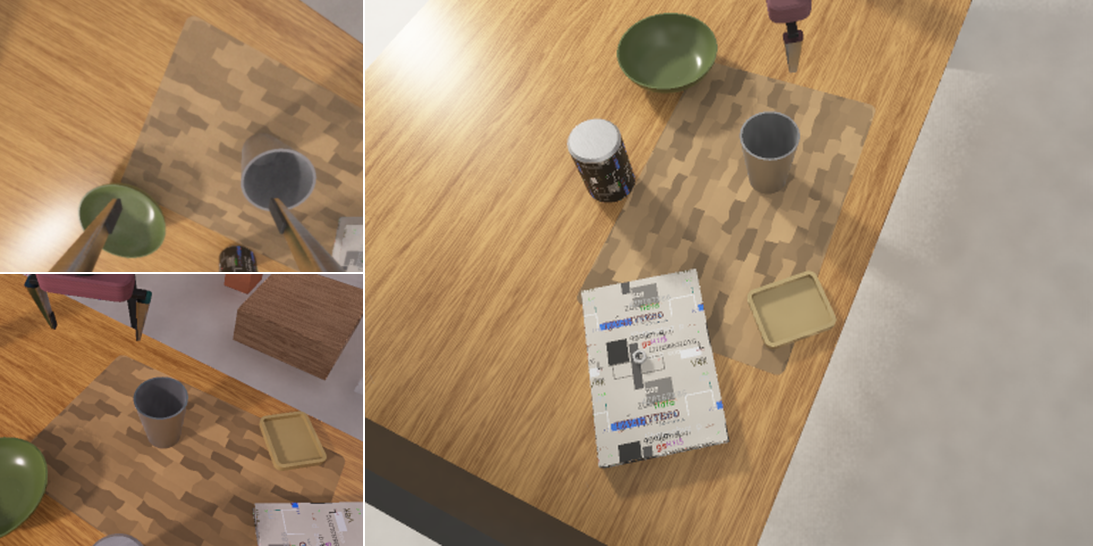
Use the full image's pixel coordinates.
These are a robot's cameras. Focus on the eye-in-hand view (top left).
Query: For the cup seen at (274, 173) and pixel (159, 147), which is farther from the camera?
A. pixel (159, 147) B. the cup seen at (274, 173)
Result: A. pixel (159, 147)
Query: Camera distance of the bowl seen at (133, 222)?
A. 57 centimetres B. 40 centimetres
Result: B. 40 centimetres
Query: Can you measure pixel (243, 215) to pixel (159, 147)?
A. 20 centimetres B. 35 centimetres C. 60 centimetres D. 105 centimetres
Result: A. 20 centimetres
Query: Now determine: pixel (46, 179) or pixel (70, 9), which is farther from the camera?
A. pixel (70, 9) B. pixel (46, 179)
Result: B. pixel (46, 179)
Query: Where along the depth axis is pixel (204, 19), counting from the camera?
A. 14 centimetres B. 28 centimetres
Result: B. 28 centimetres
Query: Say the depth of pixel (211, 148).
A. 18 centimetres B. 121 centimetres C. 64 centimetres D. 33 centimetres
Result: D. 33 centimetres
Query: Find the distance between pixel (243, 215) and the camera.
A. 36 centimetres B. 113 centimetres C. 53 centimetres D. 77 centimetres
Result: A. 36 centimetres
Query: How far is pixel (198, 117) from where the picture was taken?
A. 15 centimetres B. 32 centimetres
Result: B. 32 centimetres
